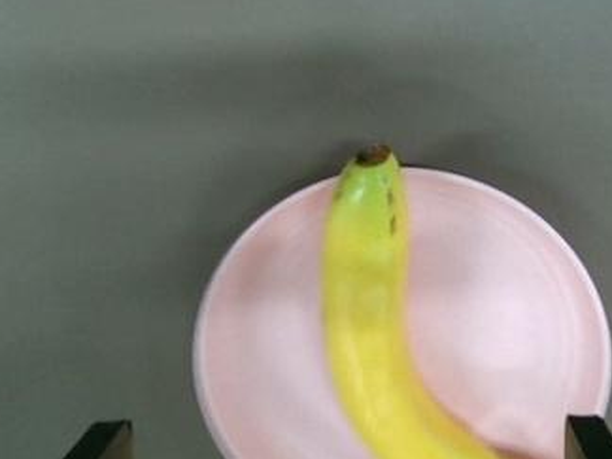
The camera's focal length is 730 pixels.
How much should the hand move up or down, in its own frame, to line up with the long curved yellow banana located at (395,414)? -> Go 8.2 centimetres down.
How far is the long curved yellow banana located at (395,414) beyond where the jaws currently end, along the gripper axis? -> 17.8 centimetres more.
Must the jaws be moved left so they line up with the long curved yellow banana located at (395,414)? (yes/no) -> no
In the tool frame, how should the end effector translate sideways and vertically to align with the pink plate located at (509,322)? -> Go 6.9 centimetres right and 4.3 centimetres down.
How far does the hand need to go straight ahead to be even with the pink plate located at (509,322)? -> It's 19.9 centimetres.
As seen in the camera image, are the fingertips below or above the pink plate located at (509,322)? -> In the camera image, the fingertips are below the pink plate located at (509,322).
